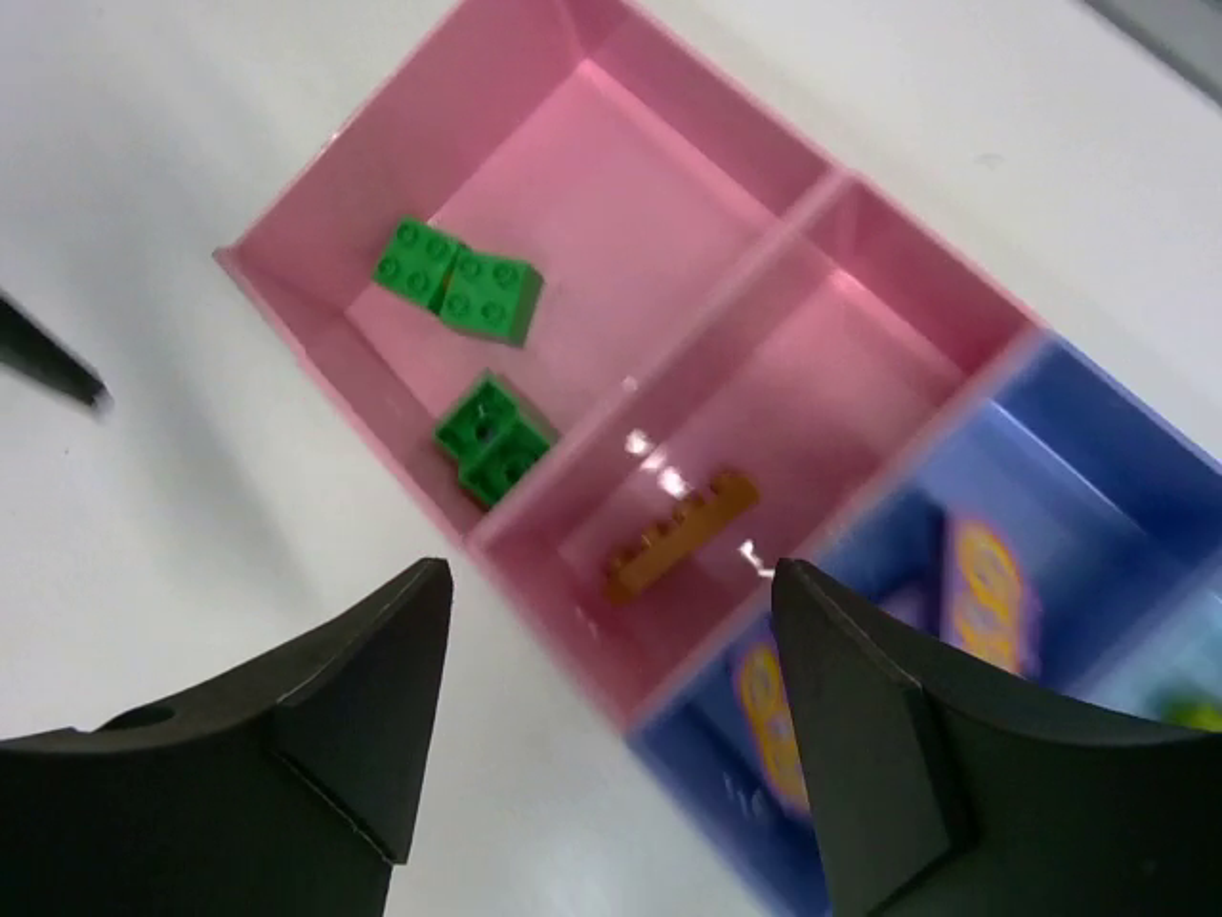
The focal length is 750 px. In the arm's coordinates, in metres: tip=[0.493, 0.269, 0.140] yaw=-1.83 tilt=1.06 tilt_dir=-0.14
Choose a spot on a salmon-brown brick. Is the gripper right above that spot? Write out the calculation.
Salmon-brown brick: pixel (678, 532)
Where the gripper would land: (696, 595)
Offset right in the image ~ -0.001 m
Offset up in the image ~ 0.020 m
Image right, in the arm's axes = (cos(yaw), sin(yaw)) = (cos(-1.83), sin(-1.83)) = (-0.256, -0.967)
Image up, in the arm's axes = (-sin(yaw), cos(yaw)) = (0.967, -0.256)
Move = offset right * image right + offset up * image up = -0.001 * (-0.256, -0.967) + 0.020 * (0.967, -0.256) = (0.020, -0.004) m
Goal = tip + move = (0.493, 0.269) + (0.020, -0.004) = (0.513, 0.265) m
Distance to move = sqrt(0.020**2 + (-0.004)**2) = 0.02040 m
Lined up (within 0.02 m)? 0.02040 >= 0.02, so no
